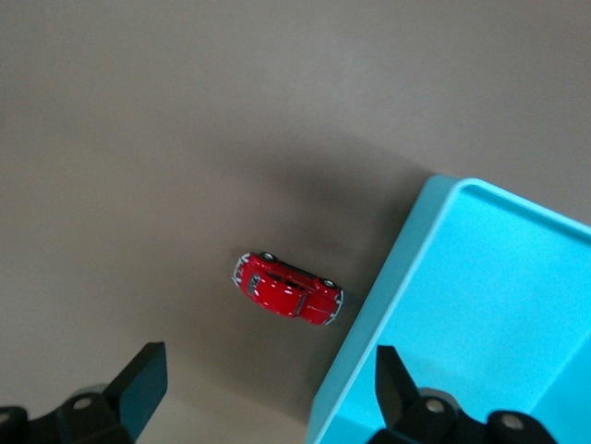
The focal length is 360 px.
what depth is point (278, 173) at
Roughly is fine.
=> 0.35 m
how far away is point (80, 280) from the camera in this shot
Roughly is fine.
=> 0.41 m
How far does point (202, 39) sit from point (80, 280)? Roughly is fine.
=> 0.30 m
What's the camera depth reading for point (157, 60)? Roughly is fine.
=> 0.34 m
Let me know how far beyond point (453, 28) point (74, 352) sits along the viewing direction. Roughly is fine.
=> 0.14 m
